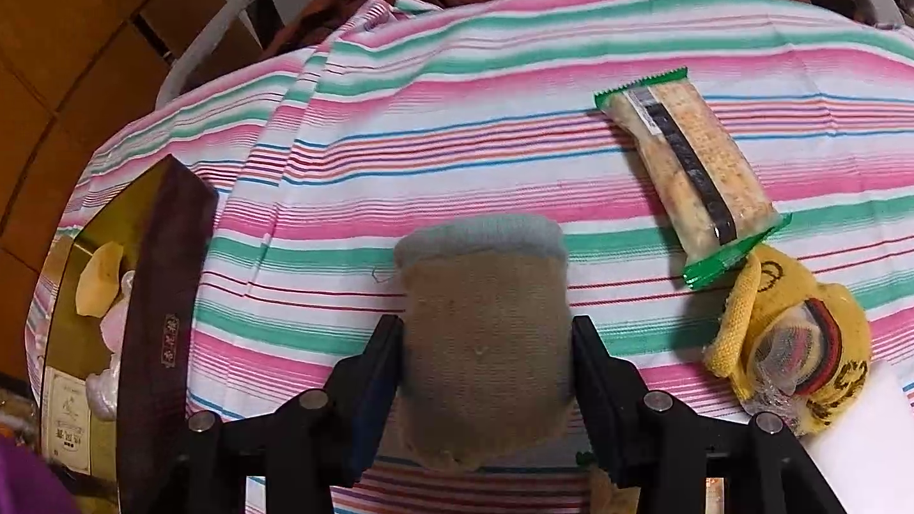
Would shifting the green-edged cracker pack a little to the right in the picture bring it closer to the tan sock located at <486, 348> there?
no
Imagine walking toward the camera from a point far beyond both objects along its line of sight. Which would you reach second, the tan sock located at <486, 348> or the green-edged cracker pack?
the tan sock
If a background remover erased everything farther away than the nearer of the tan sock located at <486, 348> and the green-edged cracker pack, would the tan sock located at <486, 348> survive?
yes
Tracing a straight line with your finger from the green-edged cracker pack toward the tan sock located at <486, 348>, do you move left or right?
left
